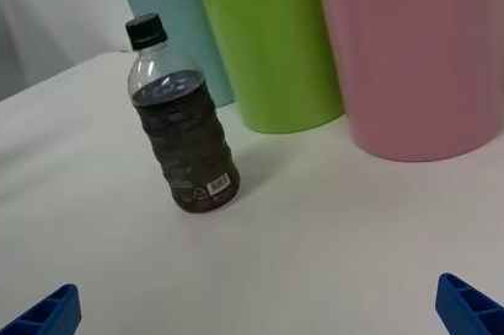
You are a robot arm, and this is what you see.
Prompt: Does the bottle measure wider than 1 inch across? Reply YES or NO.
Response: YES

Prompt: how long is the bottle actually, not in the image
Use inches. Roughly is fine.
Response: 7 inches

Prompt: What distance is the bottle from the camera at? Use inches. Roughly is fine.
Response: 16 inches

